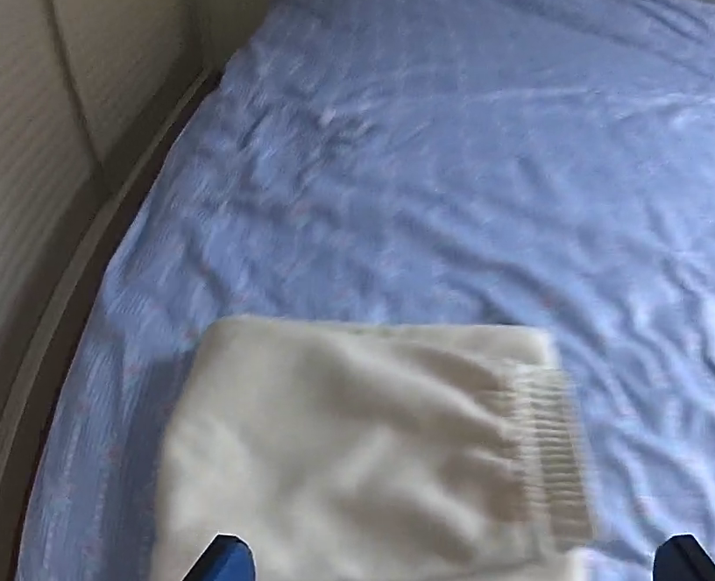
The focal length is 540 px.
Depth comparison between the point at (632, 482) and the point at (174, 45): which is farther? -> the point at (174, 45)
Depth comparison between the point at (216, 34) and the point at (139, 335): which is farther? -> the point at (216, 34)
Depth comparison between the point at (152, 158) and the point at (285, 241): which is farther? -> the point at (152, 158)
